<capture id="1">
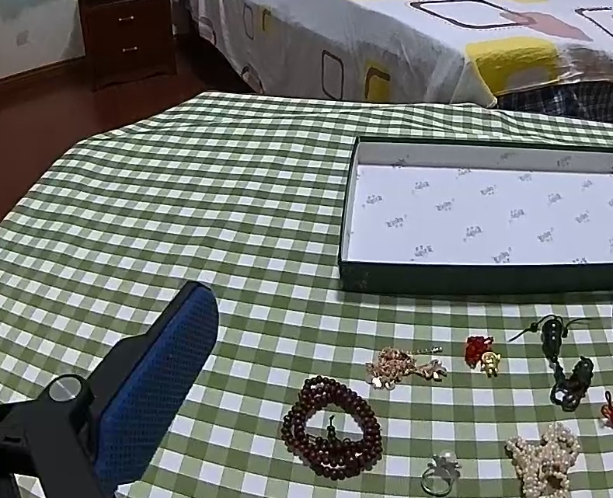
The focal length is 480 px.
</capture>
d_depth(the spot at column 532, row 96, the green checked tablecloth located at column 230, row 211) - 10 inches
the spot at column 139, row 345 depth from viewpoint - 4 inches
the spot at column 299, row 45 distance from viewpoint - 45 inches
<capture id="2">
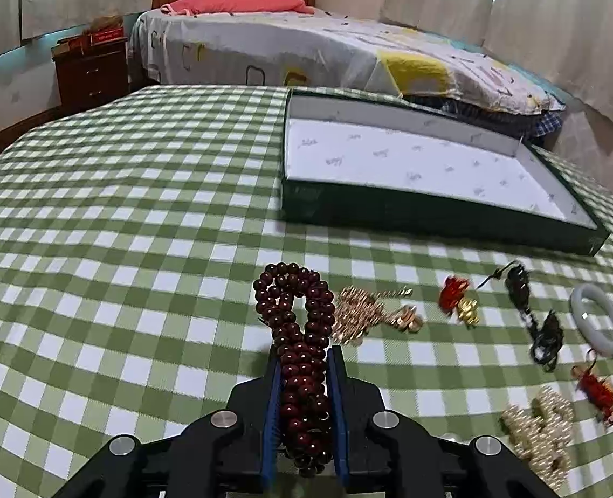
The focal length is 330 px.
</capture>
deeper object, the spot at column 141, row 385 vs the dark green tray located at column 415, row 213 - the dark green tray located at column 415, row 213
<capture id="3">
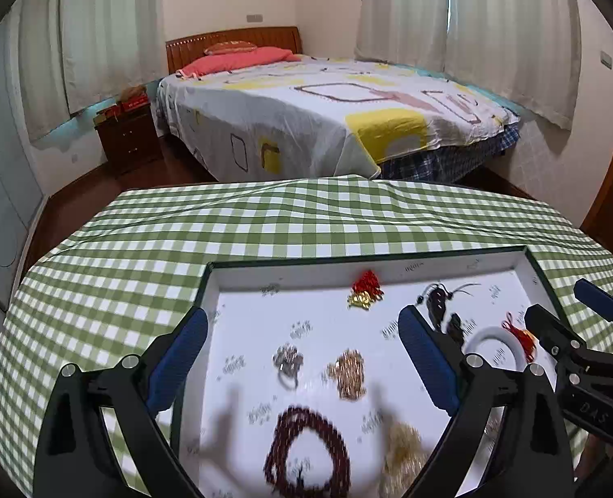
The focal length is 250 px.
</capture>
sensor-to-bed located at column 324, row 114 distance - 15 inches
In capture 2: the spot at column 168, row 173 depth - 10 inches
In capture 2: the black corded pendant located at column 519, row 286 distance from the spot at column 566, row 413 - 4 inches
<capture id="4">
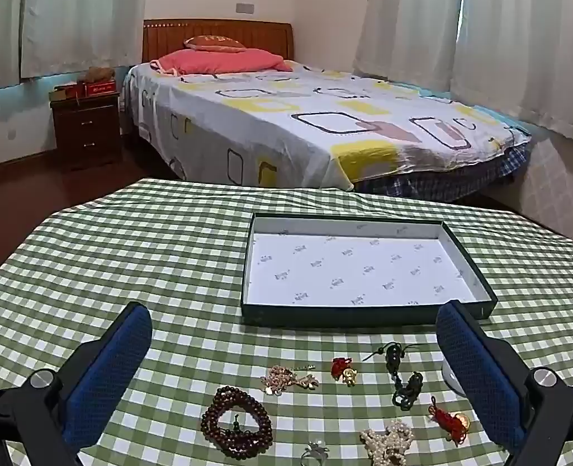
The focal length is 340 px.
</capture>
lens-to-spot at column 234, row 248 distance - 21 inches
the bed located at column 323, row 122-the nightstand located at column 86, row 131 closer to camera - the bed
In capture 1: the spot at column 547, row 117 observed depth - 26 inches
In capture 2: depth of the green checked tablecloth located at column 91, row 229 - 8 inches
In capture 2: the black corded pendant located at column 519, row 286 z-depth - 8 inches
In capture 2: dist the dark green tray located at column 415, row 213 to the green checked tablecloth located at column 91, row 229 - 9 inches
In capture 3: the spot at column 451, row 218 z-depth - 12 inches
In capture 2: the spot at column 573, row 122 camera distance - 48 inches
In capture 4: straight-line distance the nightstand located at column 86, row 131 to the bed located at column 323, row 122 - 66 inches
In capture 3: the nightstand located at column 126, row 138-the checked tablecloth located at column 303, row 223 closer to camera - the checked tablecloth
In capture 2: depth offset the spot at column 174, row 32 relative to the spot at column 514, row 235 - 38 inches
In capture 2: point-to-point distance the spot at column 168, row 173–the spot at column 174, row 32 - 56 inches
